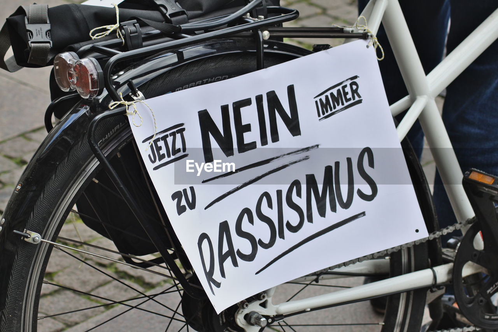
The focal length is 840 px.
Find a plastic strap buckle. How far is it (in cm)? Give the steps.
Pixel: (37, 33)
Edge pixels: (26, 28), (51, 40)
Apparent size = √((51 - 26)² + (40 - 28)²) = 28 px
Physical size ≈ 3.4 cm
Depth = focal length × physical size / apparent size = 840 × 3.4 / 28 = 102.0 cm
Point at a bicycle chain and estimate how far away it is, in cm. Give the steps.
Pixel: (407, 244)
Edge pixels: (327, 269), (475, 220)
Apparent size = √((475 - 327)² + (269 - 220)²) = 156 px
Physical size ≈ 23.8 cm
Depth = focal length × physical size / apparent size = 840 × 23.8 / 156 = 128.2 cm
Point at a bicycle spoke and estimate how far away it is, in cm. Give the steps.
Pixel: (111, 301)
Edge pixels: (43, 282), (181, 315)
Apparent size = √((181 - 43)² + (315 - 282)²) = 142 px
Physical size ≈ 23.1 cm
Depth = focal length × physical size / apparent size = 840 × 23.1 / 142 = 136.6 cm
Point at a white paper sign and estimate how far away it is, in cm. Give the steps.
Pixel: (280, 170)
Edge pixels: (160, 194), (399, 146)
Apparent size = √((399 - 160)² + (194 - 146)²) = 244 px
Physical size ≈ 32.7 cm
Depth = focal length × physical size / apparent size = 840 × 32.7 / 244 = 112.6 cm
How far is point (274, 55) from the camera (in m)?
1.16
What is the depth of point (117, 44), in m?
1.06
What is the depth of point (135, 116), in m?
1.02
